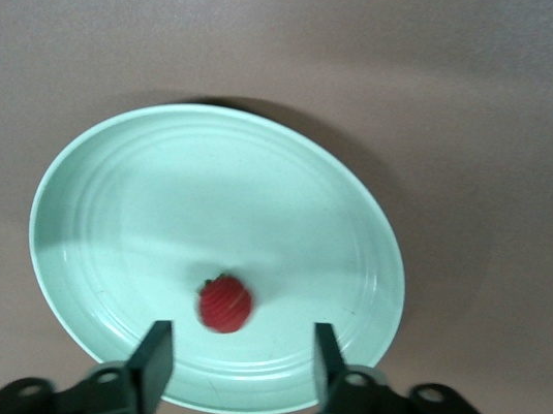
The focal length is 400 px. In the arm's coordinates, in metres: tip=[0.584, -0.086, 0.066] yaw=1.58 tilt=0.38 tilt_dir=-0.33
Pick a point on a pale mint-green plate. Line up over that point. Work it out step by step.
Pale mint-green plate: at (169, 196)
Where the gripper would land: (264, 265)
Offset right in the picture ≈ -0.050 m
Offset up in the picture ≈ 0.040 m
Picture right, in the arm's axes = (cos(yaw), sin(yaw)) = (cos(1.58), sin(1.58)) = (-0.009, 1.000)
Picture up, in the arm's axes = (-sin(yaw), cos(yaw)) = (-1.000, -0.009)
Move = offset right × picture right + offset up × picture up = -0.050 × (-0.009, 1.000) + 0.040 × (-1.000, -0.009) = (-0.040, -0.050) m
New position = tip + move = (0.584, -0.086) + (-0.040, -0.050) = (0.544, -0.136) m
Length of the move = √((-0.040)² + (-0.050)²) = 0.064 m
Lined up before moving (within 0.02 m)? 0.064 ≥ 0.02, so no
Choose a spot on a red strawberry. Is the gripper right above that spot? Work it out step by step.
Red strawberry: at (226, 299)
Where the gripper would land: (264, 265)
Offset right in the picture ≈ -0.020 m
Offset up in the picture ≈ -0.017 m
Picture right, in the arm's axes = (cos(yaw), sin(yaw)) = (cos(1.58), sin(1.58)) = (-0.009, 1.000)
Picture up, in the arm's axes = (-sin(yaw), cos(yaw)) = (-1.000, -0.009)
Move = offset right × picture right + offset up × picture up = -0.020 × (-0.009, 1.000) + (-0.017) × (-1.000, -0.009) = (0.017, -0.020) m
New position = tip + move = (0.584, -0.086) + (0.017, -0.020) = (0.601, -0.106) m
Length of the move = √(0.017² + (-0.020)²) = 0.026 m
Lined up (within 0.02 m)? 0.026 ≥ 0.02, so no
